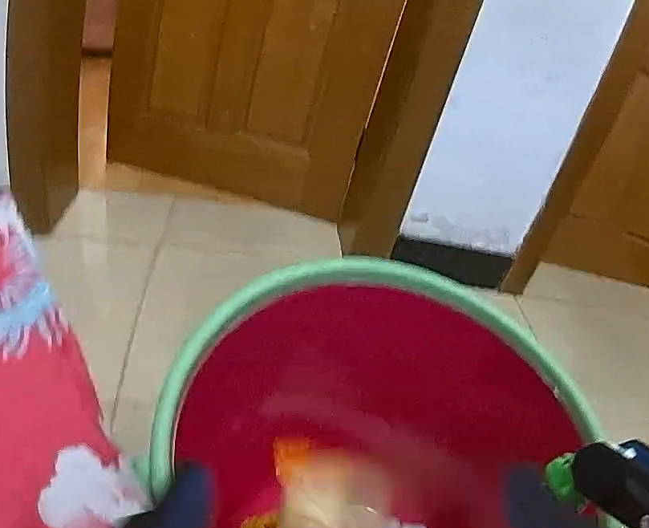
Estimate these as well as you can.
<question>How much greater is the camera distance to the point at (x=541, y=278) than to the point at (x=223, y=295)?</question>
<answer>41cm</answer>
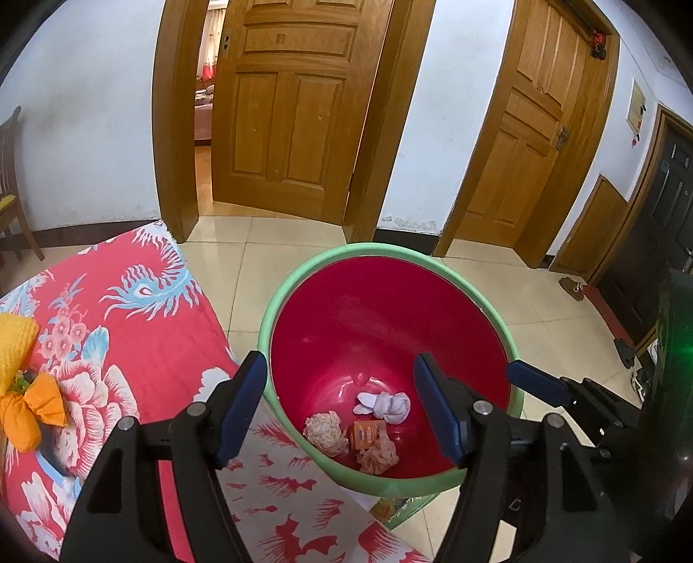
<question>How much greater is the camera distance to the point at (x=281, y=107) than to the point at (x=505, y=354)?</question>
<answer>80cm</answer>
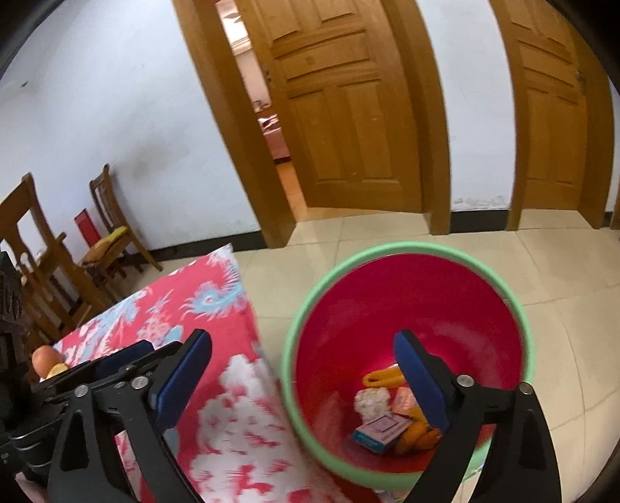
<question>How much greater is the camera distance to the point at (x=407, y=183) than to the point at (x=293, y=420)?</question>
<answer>98cm</answer>
